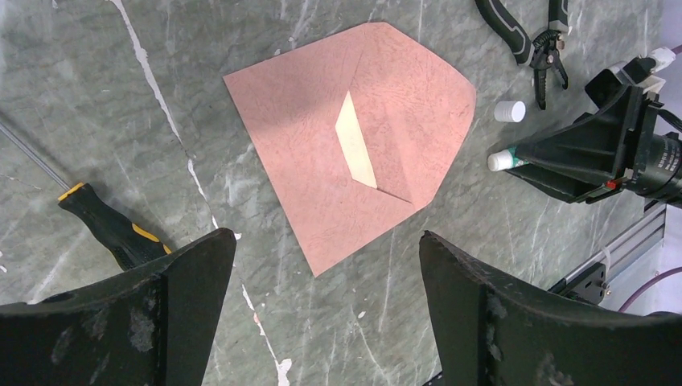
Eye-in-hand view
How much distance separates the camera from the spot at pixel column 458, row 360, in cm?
Roughly 10.1 cm.

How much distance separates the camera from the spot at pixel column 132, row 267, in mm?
Its depth is about 199 mm.

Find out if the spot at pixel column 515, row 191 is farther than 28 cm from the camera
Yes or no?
Yes.

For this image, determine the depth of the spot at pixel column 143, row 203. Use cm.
About 21.5 cm.

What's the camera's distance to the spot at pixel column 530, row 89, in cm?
The camera is 35.9 cm from the spot at pixel column 530, row 89.

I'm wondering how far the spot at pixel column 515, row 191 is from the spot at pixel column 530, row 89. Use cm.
Approximately 10.9 cm.

